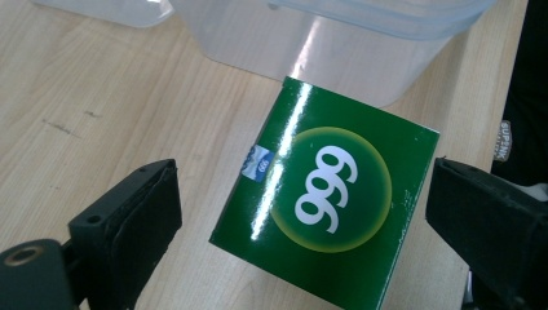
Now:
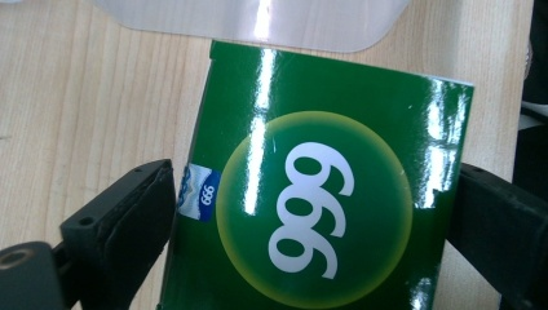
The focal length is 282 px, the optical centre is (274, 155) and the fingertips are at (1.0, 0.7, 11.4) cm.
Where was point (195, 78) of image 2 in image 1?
[250, 102]
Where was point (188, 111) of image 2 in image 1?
[239, 125]
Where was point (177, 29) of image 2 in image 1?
[245, 66]
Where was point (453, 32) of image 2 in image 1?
[445, 109]
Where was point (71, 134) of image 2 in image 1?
[147, 124]
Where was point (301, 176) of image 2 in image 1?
[325, 165]
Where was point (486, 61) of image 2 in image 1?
[468, 134]
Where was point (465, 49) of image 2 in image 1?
[453, 122]
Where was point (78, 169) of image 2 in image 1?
[144, 150]
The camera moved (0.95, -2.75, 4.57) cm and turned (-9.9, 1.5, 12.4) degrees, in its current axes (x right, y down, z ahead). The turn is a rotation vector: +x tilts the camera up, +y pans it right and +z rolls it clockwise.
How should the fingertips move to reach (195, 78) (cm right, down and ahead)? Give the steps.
Match in image 1: (250, 102)
Lens distortion: small
Without the rotation = (250, 102) rotated by (9.9, -1.5, -12.4) degrees = (224, 57)
Parallax in x = 224 − 195 = 29 px
Pixels from centre = 224 − 274 = -50 px
Depth = (focal length × move right − pixels from centre × move ahead) / parallax = (282 × 0.95 − (-50) × 4.57) / 29 = (267.9 − (-228.5)) / 29 = 496.4 / 29 = 17.1 cm
Right of the camera = (x − centre x) × depth / focal length = (195 − 274) × 17.1 / 282 = -4.8 cm
Down from the camera = (y − centre y) × depth / focal length = (78 − 155) × 17.1 / 282 = -4.7 cm
From the fingertips = (right, down, depth) − fingertips = (-4.8, -4.7, 17.1) − (1.0, 0.7, 11.4) = (-5.8, -5.4, 5.7) cm
Between the fingers? no
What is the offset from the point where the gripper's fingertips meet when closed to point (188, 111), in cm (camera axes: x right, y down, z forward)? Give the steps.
Match in image 1: (239, 125)
Lens distortion: small
Without the rotation = (239, 125) rotated by (9.9, -1.5, -12.4) degrees = (219, 84)
Parallax in x = 219 − 188 = 31 px
Pixels from centre = 219 − 274 = -55 px
Depth = (focal length × move right − pixels from centre × move ahead) / parallax = (282 × 0.95 − (-55) × 4.57) / 31 = (267.9 − (-251.35)) / 31 = 519.25 / 31 = 16.8 cm
Right of the camera = (x − centre x) × depth / focal length = (188 − 274) × 16.8 / 282 = -5.1 cm
Down from the camera = (y − centre y) × depth / focal length = (111 − 155) × 16.8 / 282 = -2.6 cm
From the fingertips = (right, down, depth) − fingertips = (-5.1, -2.6, 16.8) − (1.0, 0.7, 11.4) = (-6.1, -3.3, 5.4) cm
Between the fingers? no
